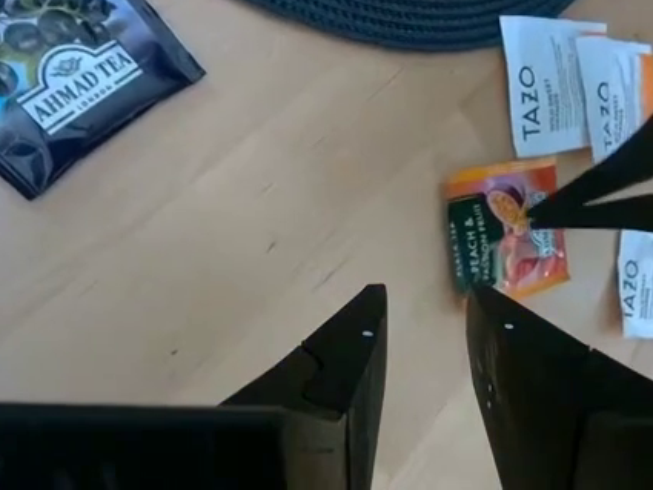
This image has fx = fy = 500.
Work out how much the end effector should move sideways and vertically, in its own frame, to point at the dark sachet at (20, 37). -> 0.104m left, 0.056m up
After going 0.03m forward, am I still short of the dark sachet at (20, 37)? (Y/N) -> Y
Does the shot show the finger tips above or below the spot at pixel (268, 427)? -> above
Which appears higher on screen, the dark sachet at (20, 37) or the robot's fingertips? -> the dark sachet at (20, 37)
